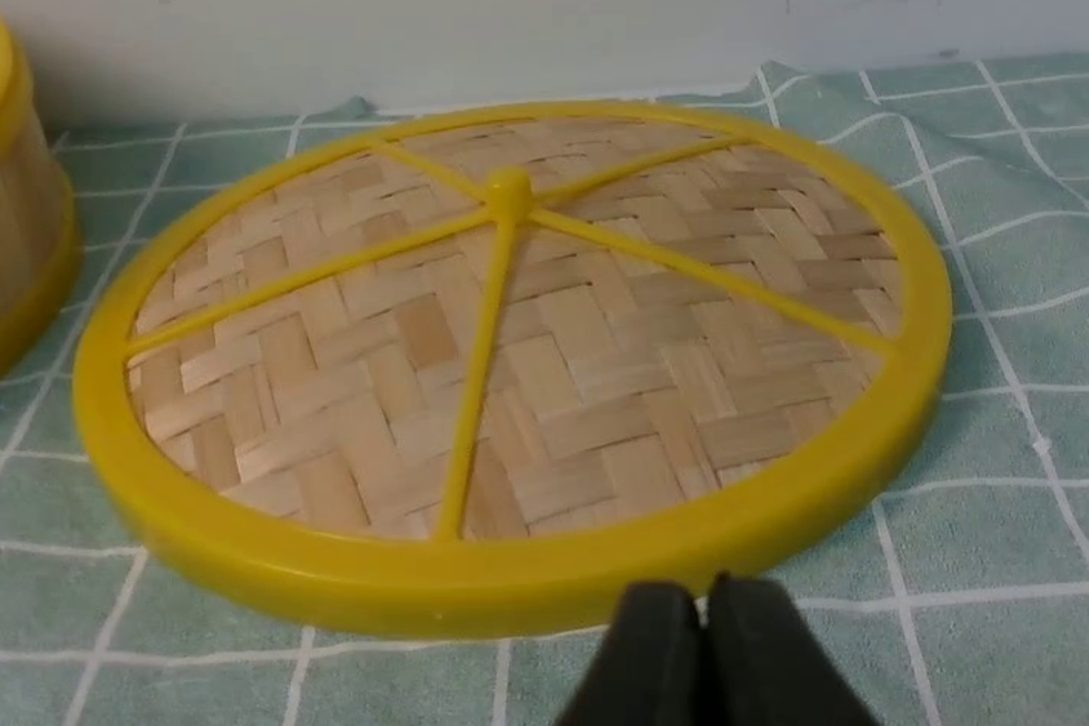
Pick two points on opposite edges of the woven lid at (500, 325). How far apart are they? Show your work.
Actual size: about 22.6 cm
Opposite edges: (117, 358), (906, 291)
Size in the image = sqrt((906 - 117)^2 + (358 - 291)^2) = 792 px
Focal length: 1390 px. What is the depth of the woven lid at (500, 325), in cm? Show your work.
Depth = focal length * actual size / size in the image = 1390 * 22.6 / 792 = 39.7 cm
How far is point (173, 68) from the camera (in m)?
0.55
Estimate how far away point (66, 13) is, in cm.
53.9
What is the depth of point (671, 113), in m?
0.51
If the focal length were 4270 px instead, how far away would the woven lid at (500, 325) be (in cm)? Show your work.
Depth = focal length * actual size / size in the image = 4270 * 22.6 / 792 = 121.8 cm
